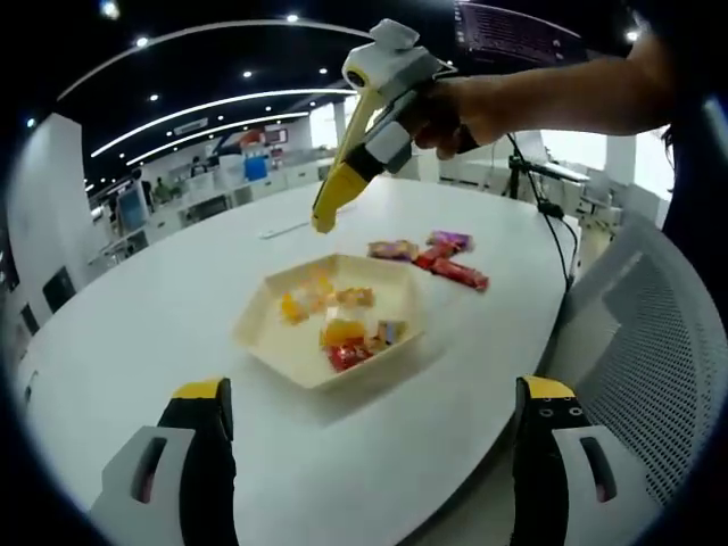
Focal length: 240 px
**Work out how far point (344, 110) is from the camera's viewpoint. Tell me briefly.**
476 cm.

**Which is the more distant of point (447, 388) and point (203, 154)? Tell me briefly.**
Looks like point (203, 154).

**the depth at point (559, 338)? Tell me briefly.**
Depth: 21 cm.

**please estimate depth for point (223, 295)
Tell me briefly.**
34 cm.

